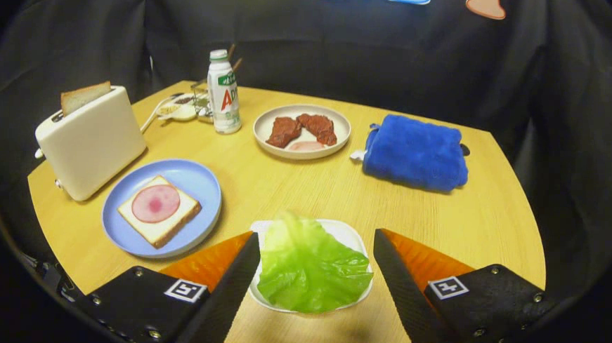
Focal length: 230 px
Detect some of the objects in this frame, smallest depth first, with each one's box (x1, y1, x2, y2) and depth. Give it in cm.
1. white bread slice: [117, 175, 202, 248], 21.9 cm
2. pink ham slice: [131, 184, 180, 223], 25.9 cm
3. white plate: [249, 219, 373, 313], 27.0 cm
4. blue plate: [102, 159, 222, 258], 34.1 cm
5. blue towel: [363, 114, 468, 192], 37.5 cm
6. white bottle: [207, 50, 242, 134], 43.4 cm
7. brown fried chicken: [266, 116, 301, 148], 49.2 cm
8. brown fried chicken: [297, 114, 337, 146], 51.7 cm
9. white plate: [254, 105, 351, 160], 52.0 cm

